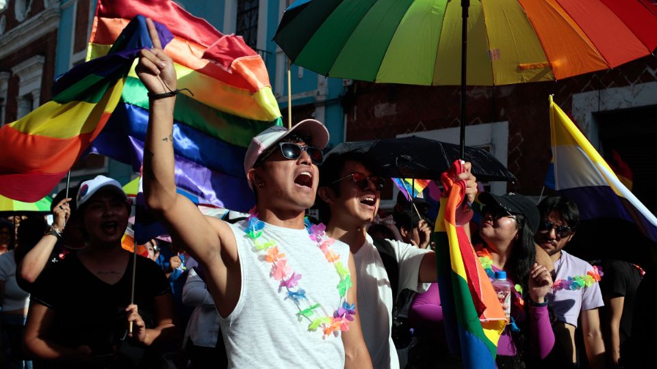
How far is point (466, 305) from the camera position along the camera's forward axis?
2.88m

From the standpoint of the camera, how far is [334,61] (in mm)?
4098

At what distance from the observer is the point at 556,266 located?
439 centimetres

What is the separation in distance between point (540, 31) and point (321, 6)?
1.24 meters

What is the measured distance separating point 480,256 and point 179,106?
7.23 feet

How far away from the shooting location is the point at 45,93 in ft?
69.6

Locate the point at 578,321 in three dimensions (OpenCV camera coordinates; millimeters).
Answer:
(1654, 907, 4520)

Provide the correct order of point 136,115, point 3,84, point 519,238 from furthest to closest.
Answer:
1. point 3,84
2. point 136,115
3. point 519,238

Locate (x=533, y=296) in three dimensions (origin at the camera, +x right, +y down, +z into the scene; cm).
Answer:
(107, 59, 358)

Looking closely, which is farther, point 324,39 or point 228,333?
point 324,39

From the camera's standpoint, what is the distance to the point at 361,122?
12250mm

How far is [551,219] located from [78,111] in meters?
3.12

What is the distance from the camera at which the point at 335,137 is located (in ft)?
41.5

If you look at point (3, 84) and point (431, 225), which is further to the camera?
point (3, 84)

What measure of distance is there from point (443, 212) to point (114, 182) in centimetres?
194

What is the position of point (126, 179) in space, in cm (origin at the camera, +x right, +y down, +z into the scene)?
(-542, -14, 1831)

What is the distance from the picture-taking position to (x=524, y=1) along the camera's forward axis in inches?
137

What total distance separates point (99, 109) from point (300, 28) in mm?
1335

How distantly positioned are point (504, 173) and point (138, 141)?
2409 mm

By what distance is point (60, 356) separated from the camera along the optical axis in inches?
129

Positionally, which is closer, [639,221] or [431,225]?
[639,221]

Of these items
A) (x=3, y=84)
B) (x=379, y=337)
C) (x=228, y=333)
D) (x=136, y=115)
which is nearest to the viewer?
(x=228, y=333)

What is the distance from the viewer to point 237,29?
15117mm
